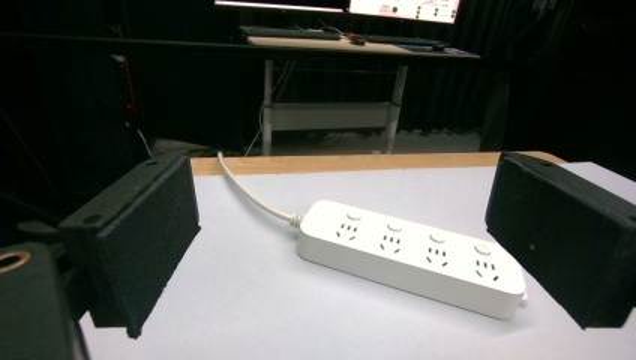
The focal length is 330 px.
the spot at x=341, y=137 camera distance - 2448 mm.
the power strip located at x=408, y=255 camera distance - 291 mm.
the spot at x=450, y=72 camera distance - 2517 mm.
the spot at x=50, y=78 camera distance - 1115 mm.
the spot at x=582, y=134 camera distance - 1280 mm.
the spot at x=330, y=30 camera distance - 1637 mm.
